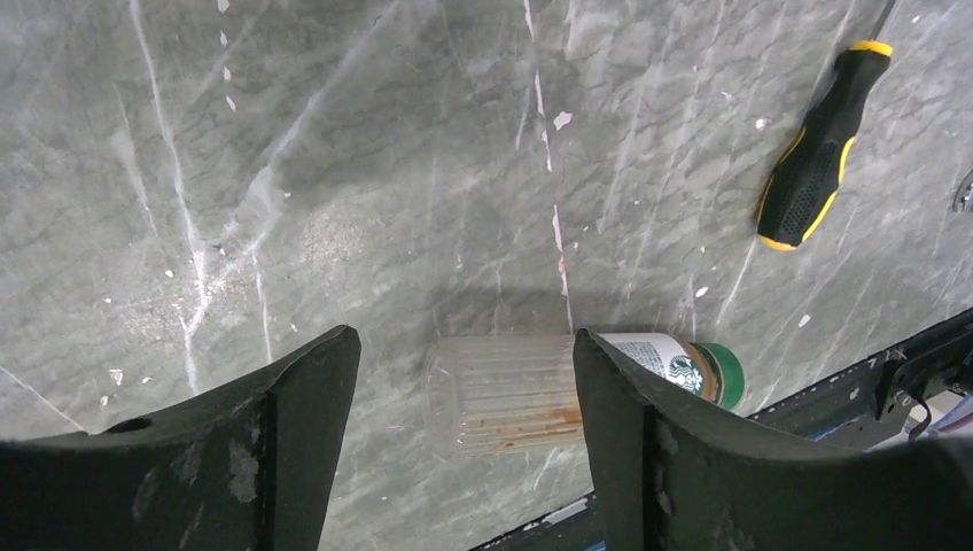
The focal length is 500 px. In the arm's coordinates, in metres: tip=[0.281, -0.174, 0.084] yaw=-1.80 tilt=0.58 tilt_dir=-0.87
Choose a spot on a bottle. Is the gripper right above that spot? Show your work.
Bottle: at (521, 413)
Going straight down, the gripper lands at: (409, 251)
Error right in the image: about 0.034 m
Error up in the image: about -0.062 m
Image right, in the arm's axes = (cos(yaw), sin(yaw)) = (cos(-1.80), sin(-1.80)) = (-0.227, -0.974)
Image up, in the arm's axes = (-sin(yaw), cos(yaw)) = (0.974, -0.227)
Move = error right * image right + error up * image up = 0.034 * (-0.227, -0.974) + (-0.062) * (0.974, -0.227) = (-0.068, -0.019) m
Goal = tip + move = (0.281, -0.174) + (-0.068, -0.019) = (0.213, -0.193) m
Length of the move = sqrt((-0.068)^2 + (-0.019)^2) = 0.071 m
Lined up (within 0.02 m)? 0.071 >= 0.02, so no
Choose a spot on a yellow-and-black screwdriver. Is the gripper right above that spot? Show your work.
Yellow-and-black screwdriver: at (806, 178)
Going straight down, the gripper lands at: (409, 251)
Error right in the image: about 0.193 m
Error up in the image: about 0.023 m
Image right, in the arm's axes = (cos(yaw), sin(yaw)) = (cos(-1.80), sin(-1.80)) = (-0.227, -0.974)
Image up, in the arm's axes = (-sin(yaw), cos(yaw)) = (0.974, -0.227)
Move = error right * image right + error up * image up = 0.193 * (-0.227, -0.974) + 0.023 * (0.974, -0.227) = (-0.021, -0.193) m
Goal = tip + move = (0.281, -0.174) + (-0.021, -0.193) = (0.260, -0.367) m
Length of the move = sqrt((-0.021)^2 + (-0.193)^2) = 0.194 m
Lined up (within 0.02 m)? 0.194 >= 0.02, so no
